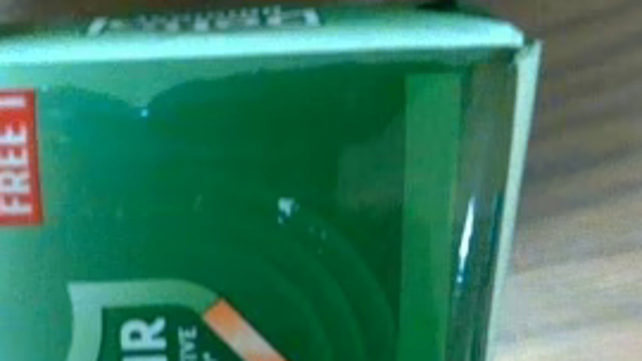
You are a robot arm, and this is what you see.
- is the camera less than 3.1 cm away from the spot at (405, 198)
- nope
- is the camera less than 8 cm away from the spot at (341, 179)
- yep
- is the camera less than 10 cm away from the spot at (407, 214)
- yep
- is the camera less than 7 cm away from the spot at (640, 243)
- nope
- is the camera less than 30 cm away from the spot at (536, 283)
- yep
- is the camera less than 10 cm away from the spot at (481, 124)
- yep
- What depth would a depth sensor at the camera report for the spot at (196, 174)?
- approximately 6.0 cm
